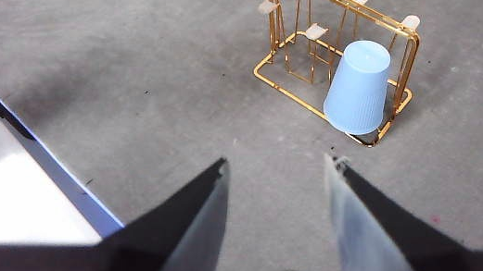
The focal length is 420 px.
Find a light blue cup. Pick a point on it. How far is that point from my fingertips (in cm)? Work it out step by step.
Where the fingertips would meet: pixel (287, 187), depth: about 12.3 cm
Light blue cup: pixel (354, 102), depth: about 50.8 cm
Ahead = object depth - fingertip depth = 50.8 - 12.3 = 38.5 cm
Right of the fingertips: about 8.4 cm
Down from the fingertips: about -1.2 cm
Straight-line distance = sqrt(ahead^2 + right^2 + down^2) = sqrt(38.5^2 + 8.4^2 + (-1.2)^2) = 39.4 cm
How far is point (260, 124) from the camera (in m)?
0.61
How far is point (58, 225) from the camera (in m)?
0.51
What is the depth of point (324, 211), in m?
0.53
